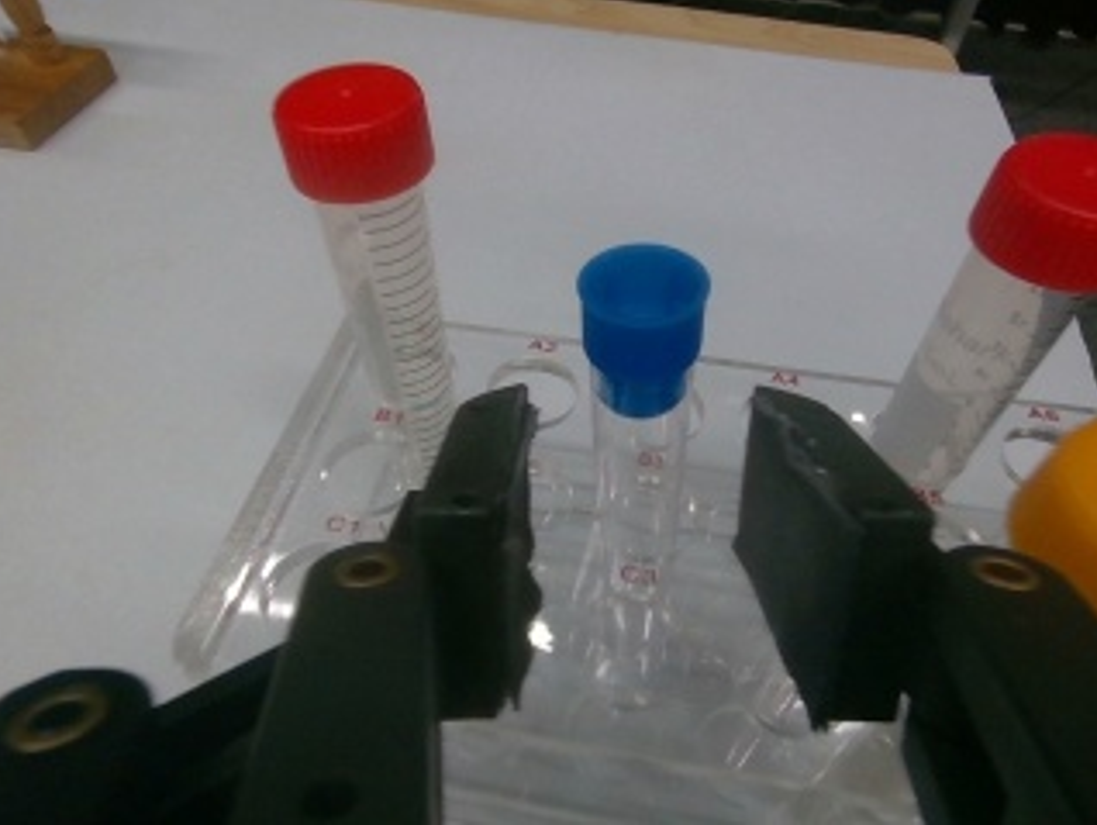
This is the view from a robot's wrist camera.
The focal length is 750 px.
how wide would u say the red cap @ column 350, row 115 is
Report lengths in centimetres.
About 1.9 cm
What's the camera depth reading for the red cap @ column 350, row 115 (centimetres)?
About 9.9 cm
